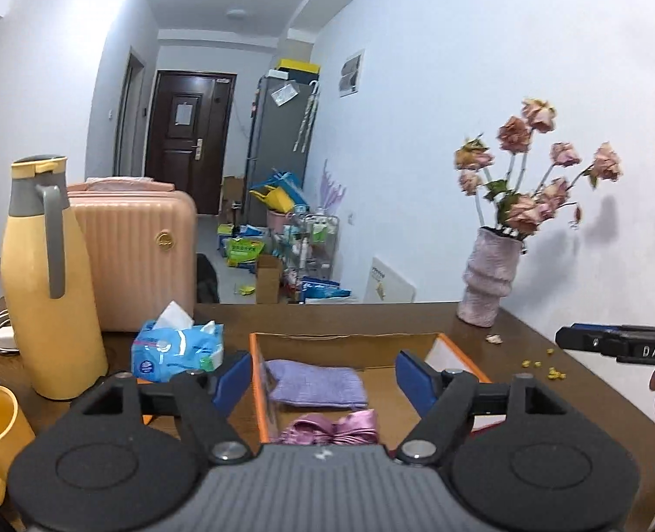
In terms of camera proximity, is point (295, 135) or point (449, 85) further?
point (295, 135)

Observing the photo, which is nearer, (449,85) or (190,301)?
(190,301)

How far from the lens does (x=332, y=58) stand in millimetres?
2532

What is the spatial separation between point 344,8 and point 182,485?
3.325 meters

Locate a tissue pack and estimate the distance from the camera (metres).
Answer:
(177, 349), 0.409 metres

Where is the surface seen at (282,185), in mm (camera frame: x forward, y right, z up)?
(2748, -387, 701)

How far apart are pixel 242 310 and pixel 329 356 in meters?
0.246

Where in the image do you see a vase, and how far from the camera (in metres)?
(490, 277), 0.719 metres

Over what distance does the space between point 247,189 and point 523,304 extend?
2.723m

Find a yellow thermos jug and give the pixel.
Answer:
[44, 282]

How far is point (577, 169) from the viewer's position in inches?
26.38

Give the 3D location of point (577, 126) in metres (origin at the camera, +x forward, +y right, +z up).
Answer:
(0.645, 0.703, 0.400)

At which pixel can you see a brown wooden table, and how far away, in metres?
(370, 318), 0.729 metres

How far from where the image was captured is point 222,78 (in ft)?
12.867

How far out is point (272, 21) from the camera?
3.076 meters

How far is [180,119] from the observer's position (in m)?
3.953

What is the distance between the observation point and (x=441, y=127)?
1.247 meters

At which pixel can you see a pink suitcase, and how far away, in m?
(139, 246), 0.441 m

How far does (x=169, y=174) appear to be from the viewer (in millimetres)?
4170

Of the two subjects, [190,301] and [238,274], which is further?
[238,274]

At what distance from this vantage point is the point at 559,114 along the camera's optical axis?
0.698 metres

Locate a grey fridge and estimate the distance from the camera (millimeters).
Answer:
[279, 146], 2942 millimeters

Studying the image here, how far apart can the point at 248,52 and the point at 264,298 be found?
3739 millimetres
